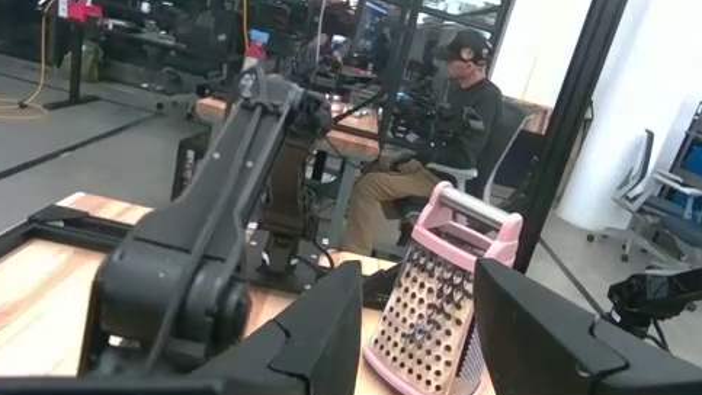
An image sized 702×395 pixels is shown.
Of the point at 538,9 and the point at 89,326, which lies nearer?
the point at 89,326

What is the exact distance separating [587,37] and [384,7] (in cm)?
359.5

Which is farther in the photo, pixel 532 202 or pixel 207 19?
pixel 207 19

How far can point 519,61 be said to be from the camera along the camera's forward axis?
4010mm

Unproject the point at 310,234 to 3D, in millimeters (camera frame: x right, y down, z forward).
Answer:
(-62, 58, 746)

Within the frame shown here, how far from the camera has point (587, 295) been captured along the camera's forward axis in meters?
3.214

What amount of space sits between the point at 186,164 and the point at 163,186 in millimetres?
574

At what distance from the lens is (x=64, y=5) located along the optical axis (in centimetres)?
428.5

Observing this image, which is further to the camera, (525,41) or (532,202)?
(525,41)

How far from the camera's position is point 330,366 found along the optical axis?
70 mm

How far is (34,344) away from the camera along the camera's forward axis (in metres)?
0.539

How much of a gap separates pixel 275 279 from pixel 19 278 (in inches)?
13.28

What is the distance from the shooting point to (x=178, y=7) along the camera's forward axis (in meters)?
4.333

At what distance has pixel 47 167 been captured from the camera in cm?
316.5

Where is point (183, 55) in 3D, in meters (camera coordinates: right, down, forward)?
(-1.568, -1.337, 4.524)

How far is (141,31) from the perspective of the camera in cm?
436.6

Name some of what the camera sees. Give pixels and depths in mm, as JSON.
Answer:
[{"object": "person", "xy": [458, 102], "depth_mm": 2042}, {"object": "pink grater", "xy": [444, 299], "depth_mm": 544}]

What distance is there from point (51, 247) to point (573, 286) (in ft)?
11.037
